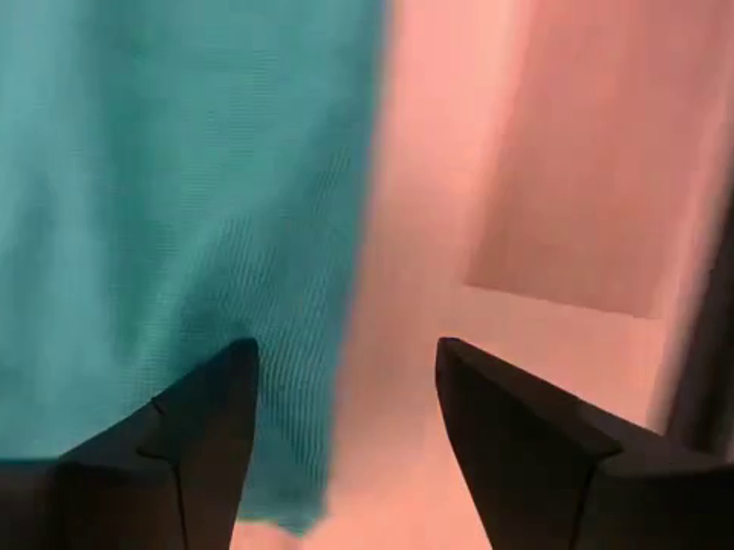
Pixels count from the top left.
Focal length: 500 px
Query: Where's the cloth at column 90, row 158 relative to the claw, left or right? Use a full sentence.
Result: Aligning the TCP with the cloth at column 90, row 158 requires a shift to the left.
Query: How much do I need to move up or down, in my own frame, to center the gripper on the cloth at column 90, row 158? Use a full sentence.
Result: Relative to where the jaws point in the wrist view, the cloth at column 90, row 158 is 4.3 cm up.
Query: Is the cloth at column 90, row 158 still farther away than 1 cm along the line the tool tip is pointing?
Result: Yep.
